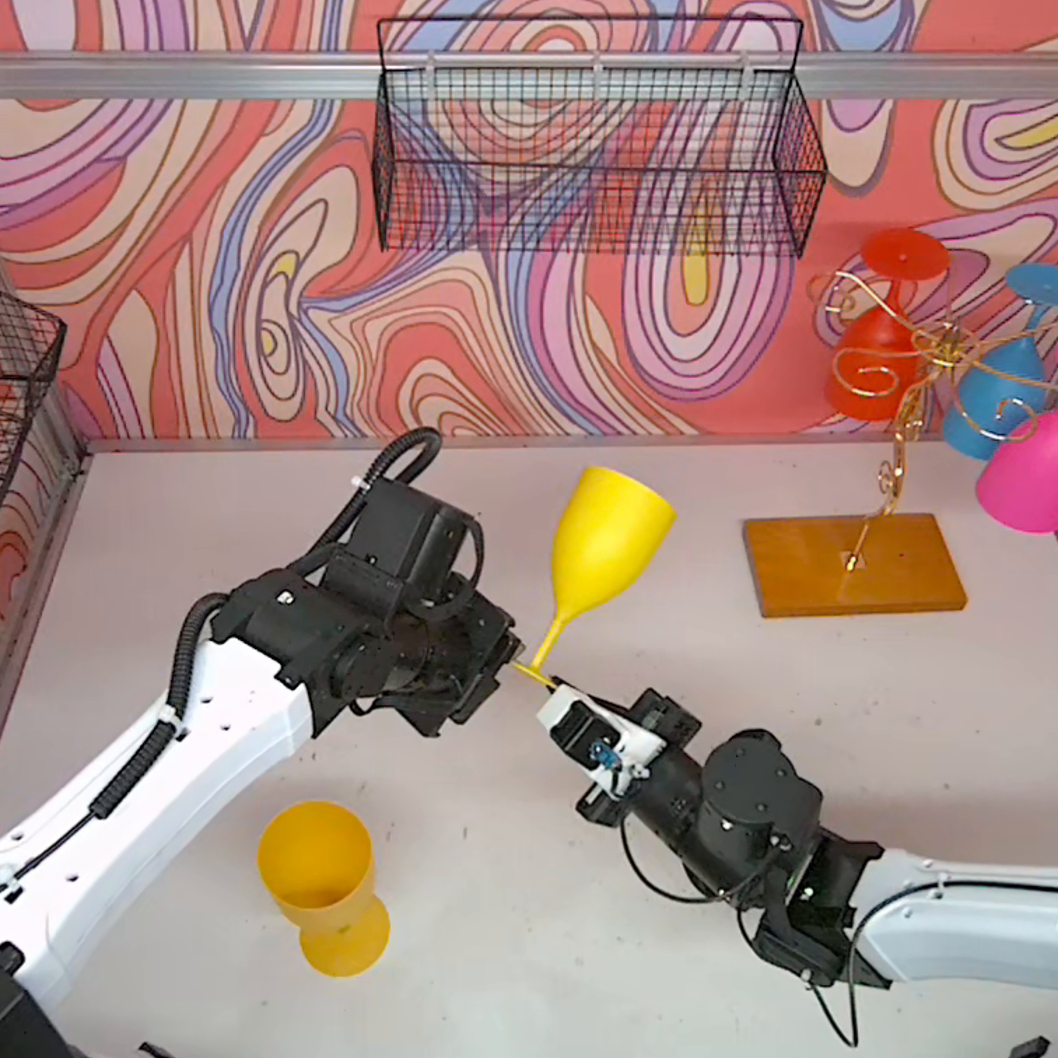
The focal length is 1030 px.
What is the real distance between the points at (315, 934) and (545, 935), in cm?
19.2
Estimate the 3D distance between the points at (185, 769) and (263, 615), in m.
0.097
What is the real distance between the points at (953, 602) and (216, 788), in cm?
84.6
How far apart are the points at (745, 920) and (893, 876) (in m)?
0.096
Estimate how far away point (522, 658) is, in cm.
78.9
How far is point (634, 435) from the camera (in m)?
1.285
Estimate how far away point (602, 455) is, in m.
1.275
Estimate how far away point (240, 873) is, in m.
0.730
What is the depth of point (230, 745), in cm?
49.1
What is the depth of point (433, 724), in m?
0.700
